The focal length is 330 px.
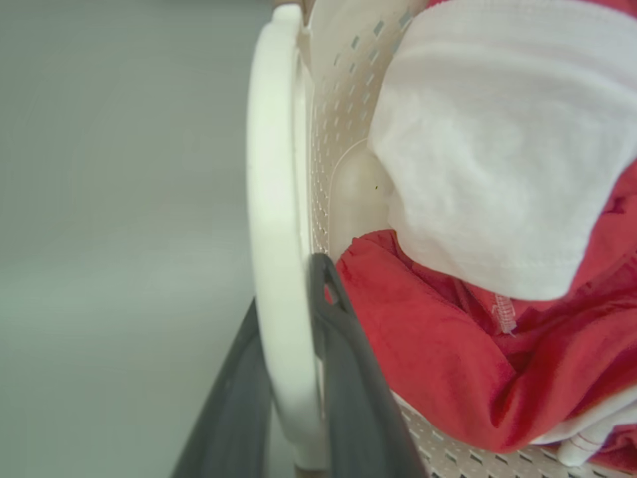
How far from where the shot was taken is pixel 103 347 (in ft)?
1.061

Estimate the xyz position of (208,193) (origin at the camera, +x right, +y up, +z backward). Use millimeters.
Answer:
(-129, 53, -376)

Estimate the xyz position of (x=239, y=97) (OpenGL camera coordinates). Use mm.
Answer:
(-97, 174, -399)

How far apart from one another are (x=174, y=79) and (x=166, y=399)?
0.374m

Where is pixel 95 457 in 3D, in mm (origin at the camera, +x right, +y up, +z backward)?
(-231, -228, -303)

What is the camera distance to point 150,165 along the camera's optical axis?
0.371 meters

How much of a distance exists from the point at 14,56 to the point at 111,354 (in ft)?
1.264

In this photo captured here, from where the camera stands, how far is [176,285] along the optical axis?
349 mm

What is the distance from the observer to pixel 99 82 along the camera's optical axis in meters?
0.377

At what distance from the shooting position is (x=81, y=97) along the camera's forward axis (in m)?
0.371

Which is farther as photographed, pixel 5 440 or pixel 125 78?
pixel 125 78

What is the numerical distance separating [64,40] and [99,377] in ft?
1.337

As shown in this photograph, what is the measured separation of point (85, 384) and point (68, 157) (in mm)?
256

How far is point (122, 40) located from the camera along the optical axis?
389 mm

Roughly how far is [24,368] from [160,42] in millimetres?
408

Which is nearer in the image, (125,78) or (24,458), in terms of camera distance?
(24,458)

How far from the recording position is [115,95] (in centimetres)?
37.8

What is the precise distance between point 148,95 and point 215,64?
9.1 centimetres

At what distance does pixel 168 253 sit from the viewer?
0.355 metres

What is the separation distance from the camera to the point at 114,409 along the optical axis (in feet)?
1.028
